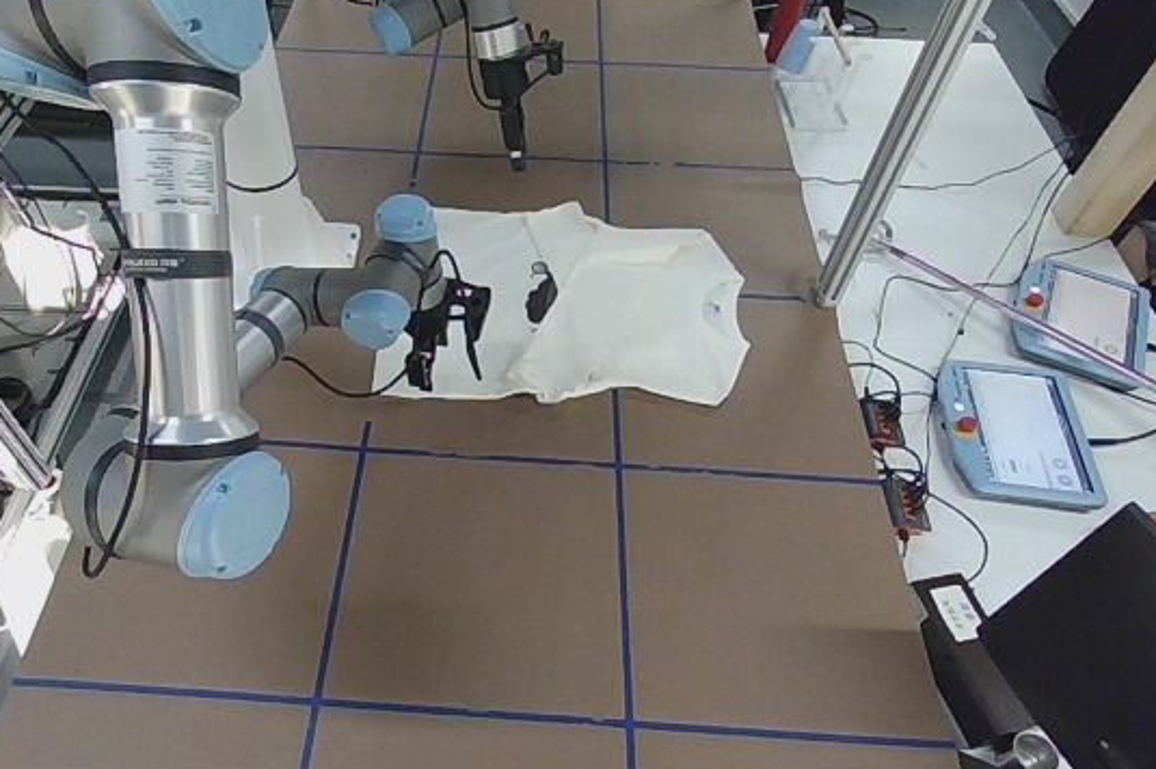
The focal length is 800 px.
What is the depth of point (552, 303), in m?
1.42
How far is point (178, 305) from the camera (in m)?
0.65
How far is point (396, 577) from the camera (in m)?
1.12
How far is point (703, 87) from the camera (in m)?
1.87
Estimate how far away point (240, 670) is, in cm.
104.3
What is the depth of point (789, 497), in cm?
119.8
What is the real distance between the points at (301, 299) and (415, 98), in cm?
105.3
